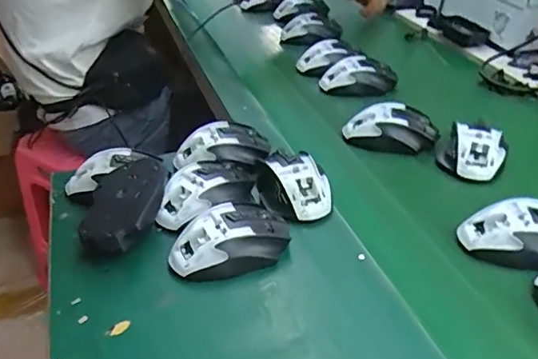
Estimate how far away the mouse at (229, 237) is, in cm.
46.8
